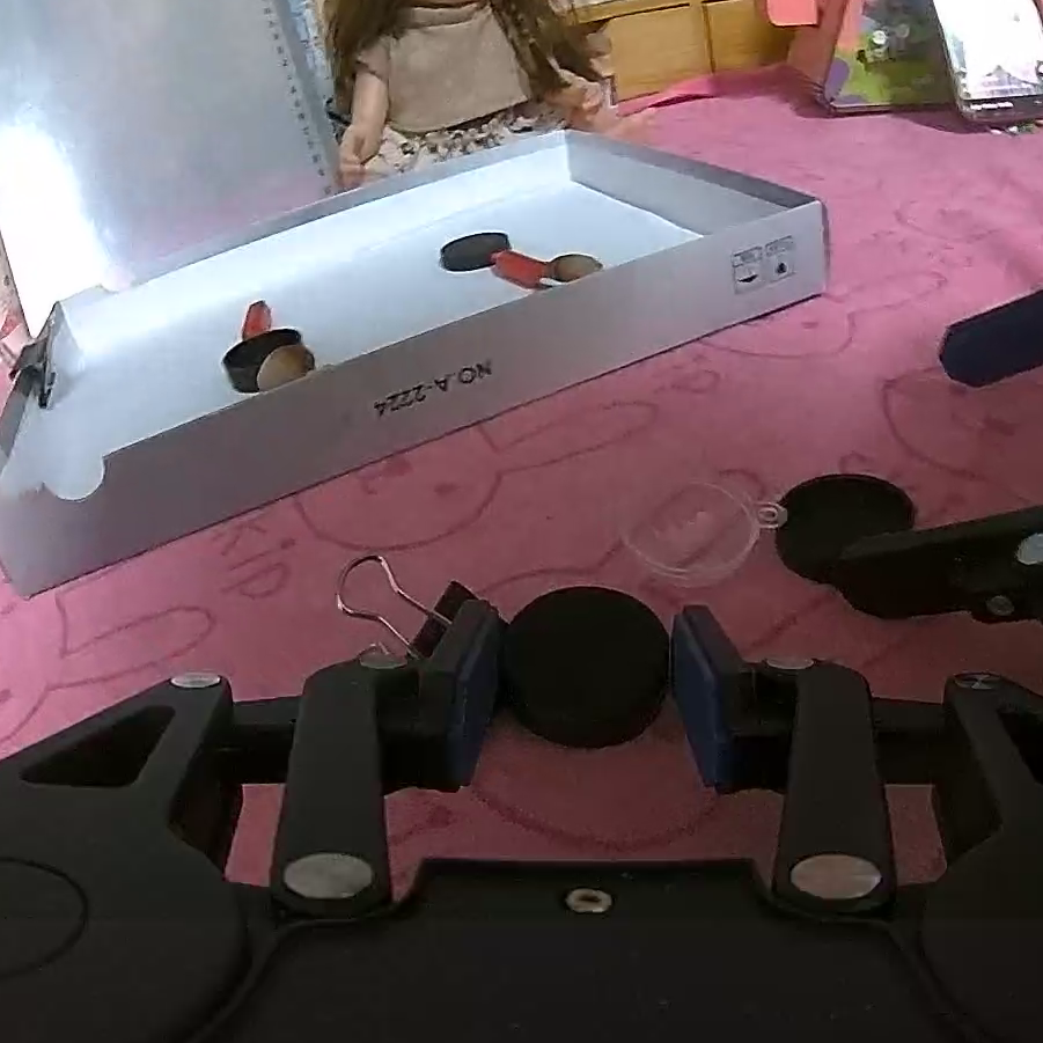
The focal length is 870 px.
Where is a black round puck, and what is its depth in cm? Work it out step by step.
Position in the image: (585, 655)
Edge pixels: (582, 749), (588, 586)
Apparent size = sqrt((588 - 582)**2 + (749 - 586)**2) = 163 px
Real size ~ 3.2 cm
Distance = focal length * real size / apparent size = 870 * 3.2 / 163 = 17.1 cm
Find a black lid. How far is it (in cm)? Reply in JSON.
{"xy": [843, 516], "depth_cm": 20.0}
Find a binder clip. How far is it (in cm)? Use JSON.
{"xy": [391, 603], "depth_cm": 20.9}
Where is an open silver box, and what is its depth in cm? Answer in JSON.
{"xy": [409, 395], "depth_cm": 26.0}
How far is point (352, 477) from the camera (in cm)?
25.9
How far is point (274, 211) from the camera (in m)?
0.512
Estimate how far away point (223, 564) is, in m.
0.231
